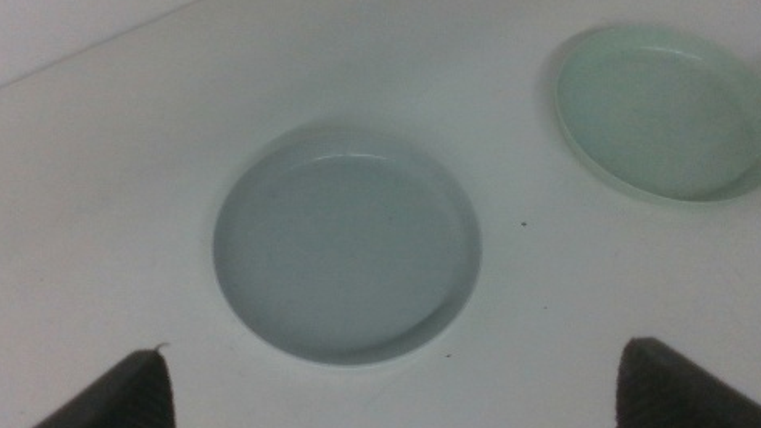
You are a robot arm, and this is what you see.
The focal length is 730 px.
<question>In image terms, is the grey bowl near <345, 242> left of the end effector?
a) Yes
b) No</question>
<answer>a) Yes</answer>
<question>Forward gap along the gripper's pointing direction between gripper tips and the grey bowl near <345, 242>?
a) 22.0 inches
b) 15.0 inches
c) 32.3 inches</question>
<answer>b) 15.0 inches</answer>
